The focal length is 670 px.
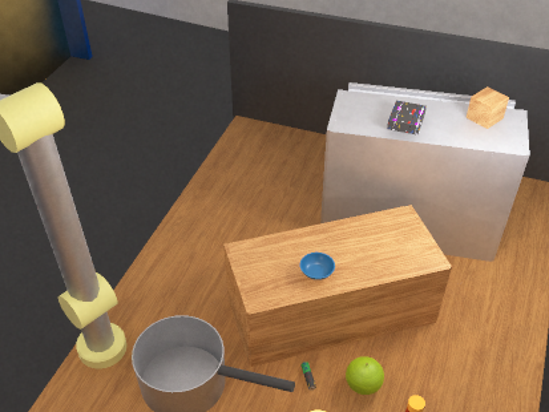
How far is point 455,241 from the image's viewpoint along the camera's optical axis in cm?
177.1

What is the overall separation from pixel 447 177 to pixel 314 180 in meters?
0.492

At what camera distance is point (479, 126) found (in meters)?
1.633

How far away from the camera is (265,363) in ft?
5.102

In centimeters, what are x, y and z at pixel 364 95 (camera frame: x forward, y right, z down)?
(173.5, 22.8, -28.0)

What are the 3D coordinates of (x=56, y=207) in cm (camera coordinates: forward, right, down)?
(124.0, -40.6, 0.4)

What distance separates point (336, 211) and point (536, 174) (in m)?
0.654

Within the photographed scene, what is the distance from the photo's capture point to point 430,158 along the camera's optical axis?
5.297ft

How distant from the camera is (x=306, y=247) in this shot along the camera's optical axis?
1.558 metres

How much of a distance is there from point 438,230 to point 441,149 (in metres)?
0.260

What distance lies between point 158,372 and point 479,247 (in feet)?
2.870

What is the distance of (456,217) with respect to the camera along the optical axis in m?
1.717

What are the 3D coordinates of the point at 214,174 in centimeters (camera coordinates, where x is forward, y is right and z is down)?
(205.4, -18.3, -9.5)

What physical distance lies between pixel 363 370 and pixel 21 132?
0.852m

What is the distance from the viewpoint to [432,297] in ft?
5.142

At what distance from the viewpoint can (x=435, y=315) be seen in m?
1.624

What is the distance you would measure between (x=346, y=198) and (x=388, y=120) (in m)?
0.247

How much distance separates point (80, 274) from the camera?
1.360 meters
